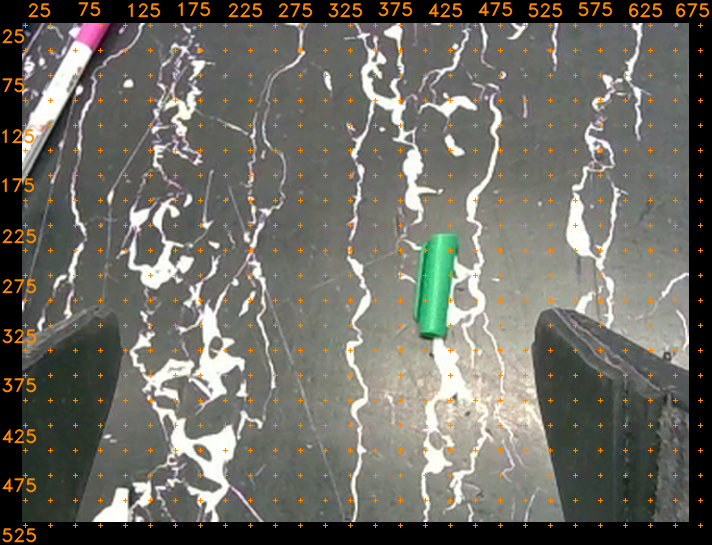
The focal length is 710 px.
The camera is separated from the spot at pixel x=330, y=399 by 28.5 centimetres.
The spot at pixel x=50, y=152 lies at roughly 34.4 centimetres from the camera.
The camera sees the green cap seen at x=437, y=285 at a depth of 28.0 centimetres.
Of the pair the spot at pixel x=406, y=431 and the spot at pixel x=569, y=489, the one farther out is the spot at pixel x=406, y=431.
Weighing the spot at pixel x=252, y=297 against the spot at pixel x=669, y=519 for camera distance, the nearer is the spot at pixel x=669, y=519.
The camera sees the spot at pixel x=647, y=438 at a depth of 9.4 centimetres.
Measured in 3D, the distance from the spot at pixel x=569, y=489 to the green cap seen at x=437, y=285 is 15.7 centimetres.
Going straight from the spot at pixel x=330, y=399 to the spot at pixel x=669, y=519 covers 20.3 centimetres.
